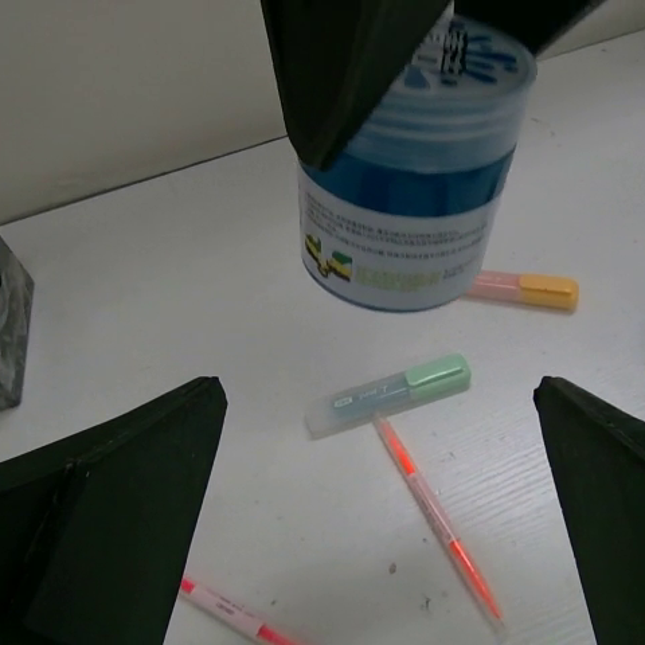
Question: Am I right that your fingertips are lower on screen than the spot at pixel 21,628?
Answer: no

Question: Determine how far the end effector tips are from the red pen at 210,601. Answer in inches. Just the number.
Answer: 9

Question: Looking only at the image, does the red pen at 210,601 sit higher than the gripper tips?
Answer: no

